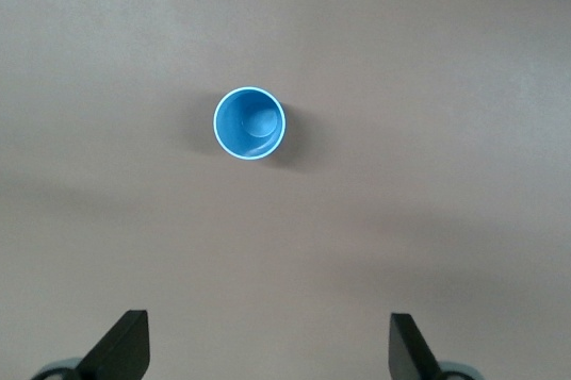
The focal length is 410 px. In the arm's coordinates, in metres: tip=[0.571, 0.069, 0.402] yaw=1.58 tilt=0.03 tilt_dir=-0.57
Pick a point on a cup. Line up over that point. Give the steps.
Cup: pixel (249, 125)
Spot straight below the gripper: (294, 173)
Gap right in the picture ≈ -0.059 m
Gap up in the picture ≈ 0.066 m
Picture right, in the arm's axes = (cos(yaw), sin(yaw)) = (cos(1.58), sin(1.58)) = (-0.009, 1.000)
Picture up, in the arm's axes = (-sin(yaw), cos(yaw)) = (-1.000, -0.009)
Move = gap right × picture right + gap up × picture up = -0.059 × (-0.009, 1.000) + 0.066 × (-1.000, -0.009) = (-0.065, -0.060) m
Goal = tip + move = (0.571, 0.069) + (-0.065, -0.060) = (0.506, 0.009) m
Distance to move = √((-0.065)² + (-0.060)²) = 0.088 m
Already lined up (within 0.02 m)? 0.088 ≥ 0.02, so no
